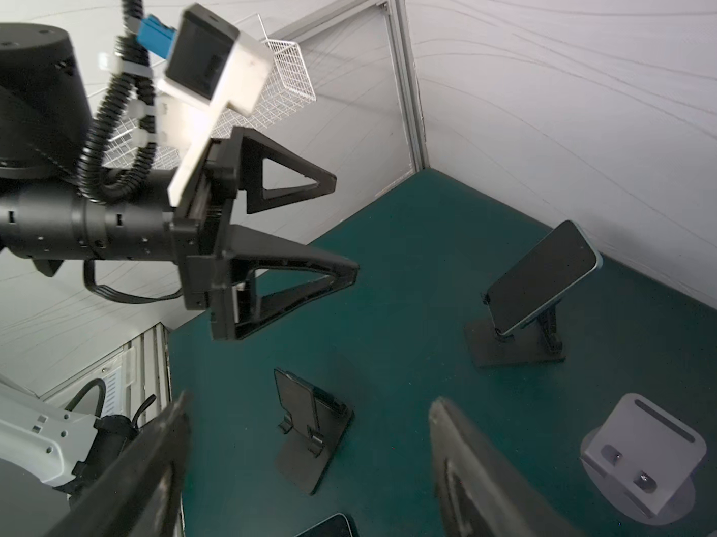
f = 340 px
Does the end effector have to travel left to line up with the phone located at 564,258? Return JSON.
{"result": false}

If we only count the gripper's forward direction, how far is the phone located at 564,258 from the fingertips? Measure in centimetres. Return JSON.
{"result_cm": 26.3}

